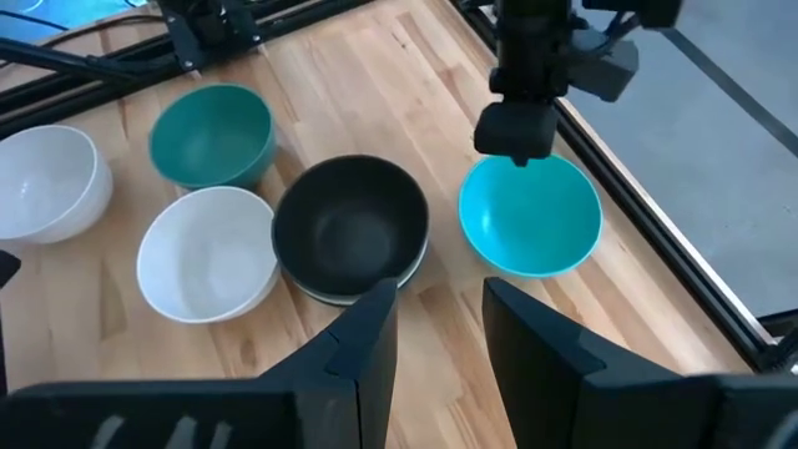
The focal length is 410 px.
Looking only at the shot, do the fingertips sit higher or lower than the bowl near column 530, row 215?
In the shot, the fingertips appear lower than the bowl near column 530, row 215.
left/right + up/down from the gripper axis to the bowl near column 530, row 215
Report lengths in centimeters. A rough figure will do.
It's 14 centimeters right and 10 centimeters down in the gripper's frame.
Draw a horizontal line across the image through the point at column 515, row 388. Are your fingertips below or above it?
The fingertips appear above the point at column 515, row 388 in the image.
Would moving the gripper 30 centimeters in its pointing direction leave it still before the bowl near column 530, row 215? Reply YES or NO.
YES
